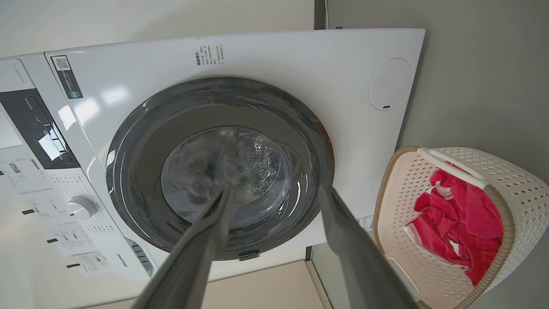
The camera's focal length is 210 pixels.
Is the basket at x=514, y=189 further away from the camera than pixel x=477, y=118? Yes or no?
No
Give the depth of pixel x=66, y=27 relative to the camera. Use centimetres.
63.6 cm
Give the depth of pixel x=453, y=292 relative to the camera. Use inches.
16.8 in
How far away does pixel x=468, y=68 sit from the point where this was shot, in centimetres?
38.0 cm
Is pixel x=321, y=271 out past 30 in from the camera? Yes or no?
Yes
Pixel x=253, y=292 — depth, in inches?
61.0 in
